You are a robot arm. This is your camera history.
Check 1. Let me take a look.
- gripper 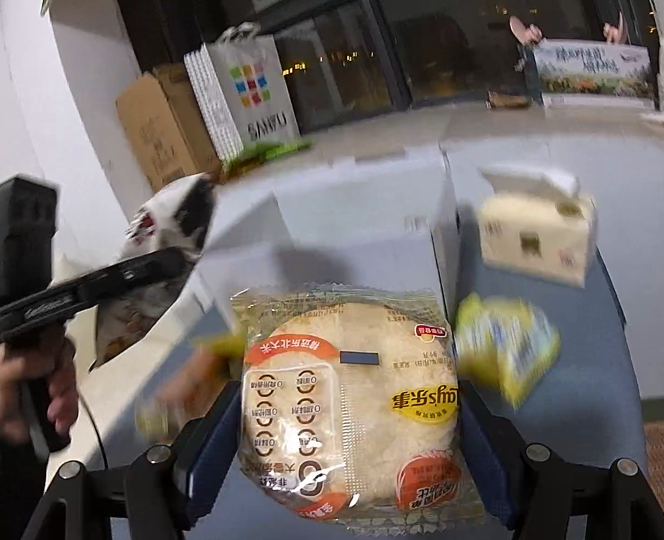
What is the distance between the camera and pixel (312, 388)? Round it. 0.10m
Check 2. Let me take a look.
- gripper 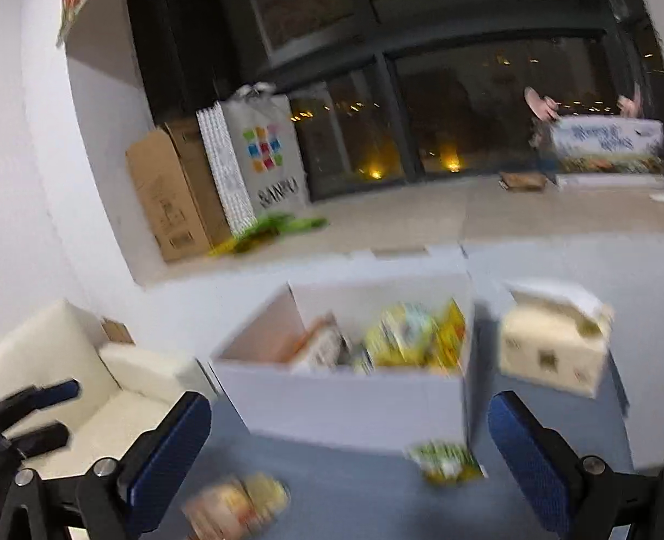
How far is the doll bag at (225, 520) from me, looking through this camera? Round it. 0.26m
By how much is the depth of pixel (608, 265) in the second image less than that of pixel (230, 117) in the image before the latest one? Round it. 0.48m
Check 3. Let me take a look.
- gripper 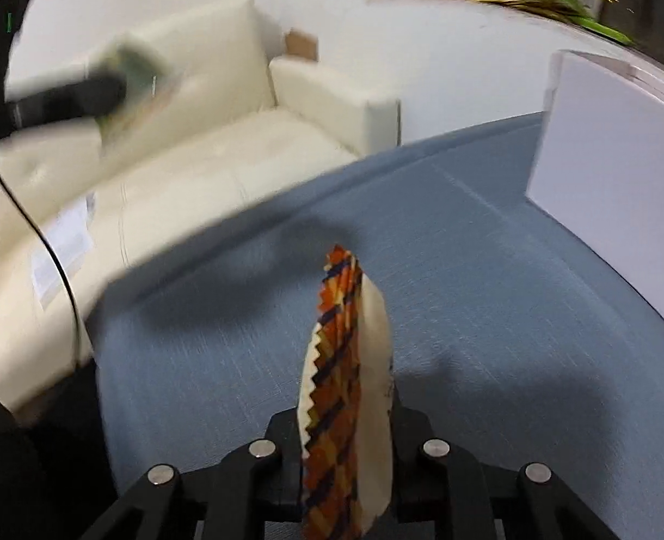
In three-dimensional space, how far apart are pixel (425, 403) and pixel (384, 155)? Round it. 0.21m
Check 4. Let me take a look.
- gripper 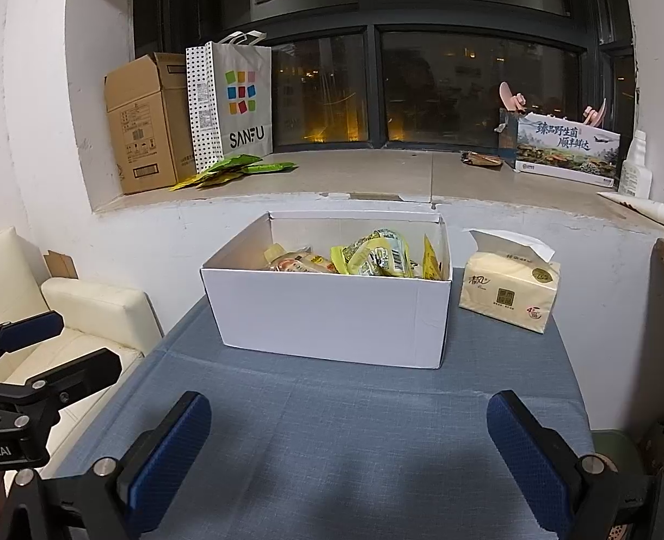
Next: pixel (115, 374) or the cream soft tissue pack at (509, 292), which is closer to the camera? pixel (115, 374)
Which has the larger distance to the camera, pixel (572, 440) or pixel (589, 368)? pixel (589, 368)
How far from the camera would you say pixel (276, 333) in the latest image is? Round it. 0.40m
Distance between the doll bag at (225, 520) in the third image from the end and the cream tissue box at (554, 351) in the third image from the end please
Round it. 0.39m
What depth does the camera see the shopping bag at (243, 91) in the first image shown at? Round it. 0.88m
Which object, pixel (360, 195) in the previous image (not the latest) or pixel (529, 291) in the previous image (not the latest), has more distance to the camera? pixel (360, 195) in the previous image (not the latest)
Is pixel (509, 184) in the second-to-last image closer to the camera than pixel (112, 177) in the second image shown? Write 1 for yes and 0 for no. 1
